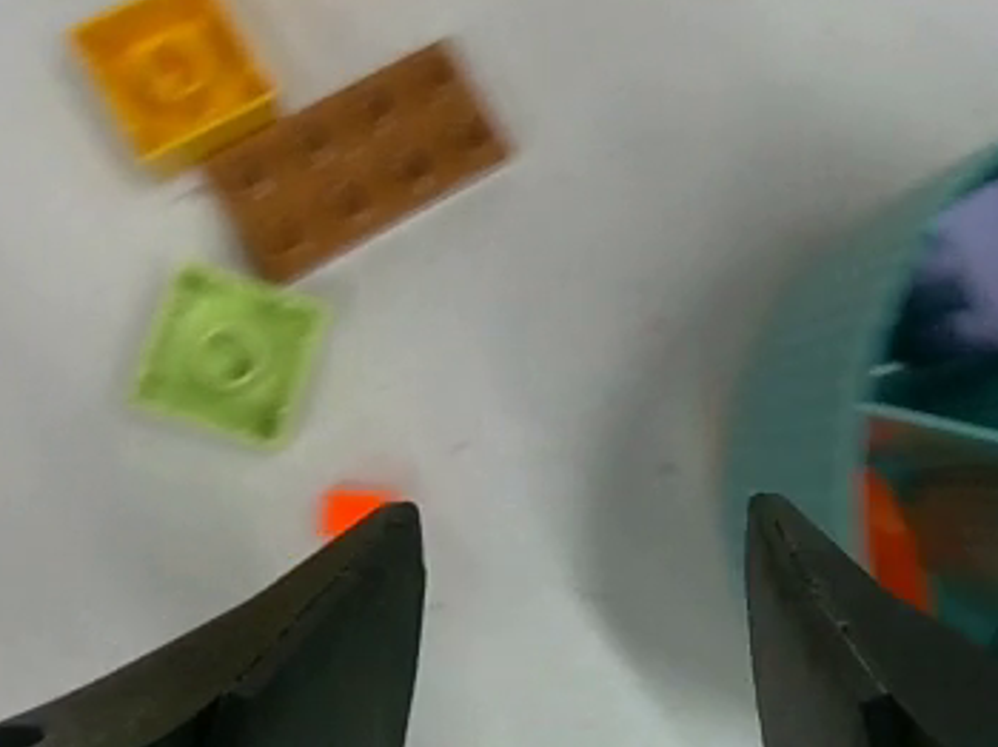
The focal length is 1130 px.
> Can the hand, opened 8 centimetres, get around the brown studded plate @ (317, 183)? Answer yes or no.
Yes
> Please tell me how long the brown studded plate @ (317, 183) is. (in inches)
I'd put the brown studded plate @ (317, 183) at 2.4 inches.
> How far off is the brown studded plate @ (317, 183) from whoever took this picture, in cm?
25.0 centimetres from the camera.
